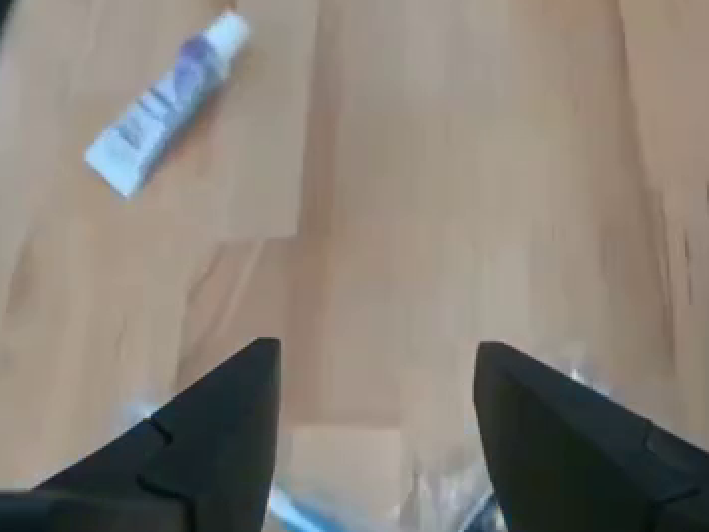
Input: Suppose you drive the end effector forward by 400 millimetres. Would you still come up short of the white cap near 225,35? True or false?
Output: false
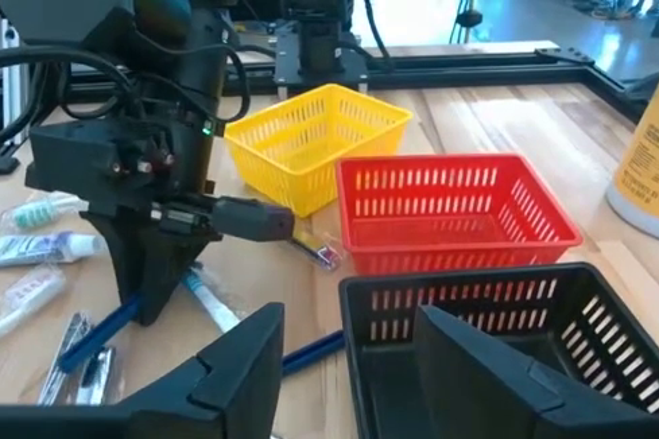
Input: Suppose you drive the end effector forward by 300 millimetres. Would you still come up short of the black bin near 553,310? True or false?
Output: false
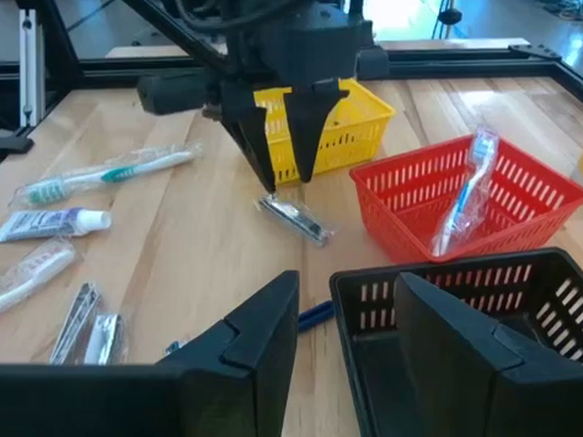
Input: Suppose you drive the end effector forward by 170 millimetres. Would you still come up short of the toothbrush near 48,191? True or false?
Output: true
